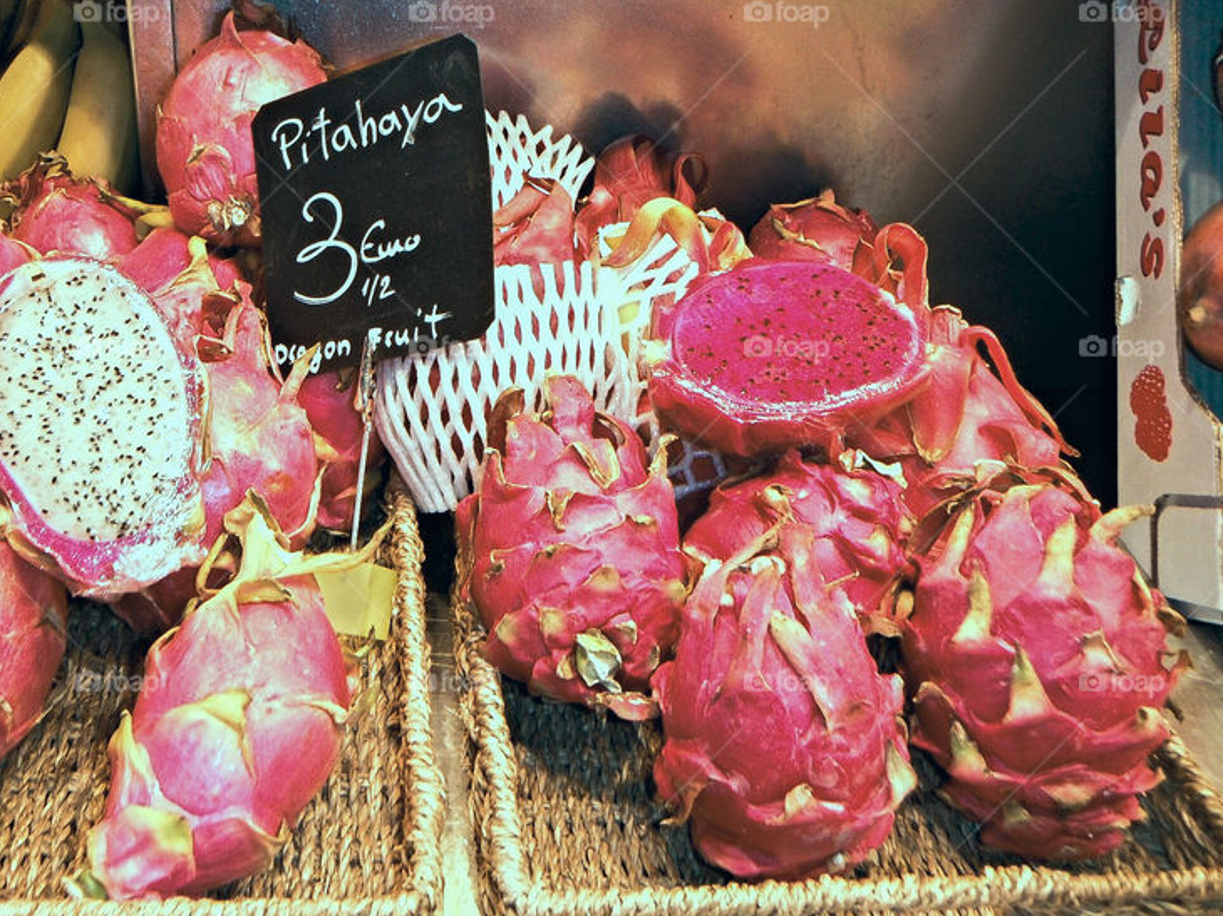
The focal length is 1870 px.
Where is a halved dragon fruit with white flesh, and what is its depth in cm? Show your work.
Pixel: (87, 422)
Edges: (44, 262), (134, 590)
Size in pixels = sqrt((134 - 44)^2 + (590 - 262)^2) = 340 px
Real size ≈ 12.1 cm
Depth = focal length * real size / size in pixels = 1870 * 12.1 / 340 = 66.5 cm
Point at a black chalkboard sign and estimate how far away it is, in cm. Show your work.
Pixel: (379, 208)
Edges: (345, 365), (409, 51)
Size in pixels = sqrt((409 - 345)^2 + (365 - 51)^2) = 320 px
Real size ≈ 12.4 cm
Depth = focal length * real size / size in pixels = 1870 * 12.4 / 320 = 72.5 cm
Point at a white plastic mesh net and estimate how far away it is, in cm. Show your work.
Pixel: (498, 364)
Edges: (391, 458), (615, 287)
Size in pixels = sqrt((615 - 391)^2 + (458 - 287)^2) = 282 px
Real size ≈ 11.3 cm
Depth = focal length * real size / size in pixels = 1870 * 11.3 / 282 = 74.9 cm
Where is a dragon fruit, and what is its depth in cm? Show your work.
Pixel: (225, 730)
Edges: (141, 898), (315, 556)
Size in pixels = sqrt((315 - 141)^2 + (898 - 556)^2) = 384 px
Real size ≈ 12.7 cm
Depth = focal length * real size / size in pixels = 1870 * 12.7 / 384 = 61.8 cm
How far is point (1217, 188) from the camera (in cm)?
76.0
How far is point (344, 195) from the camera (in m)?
0.723
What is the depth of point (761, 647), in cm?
61.6
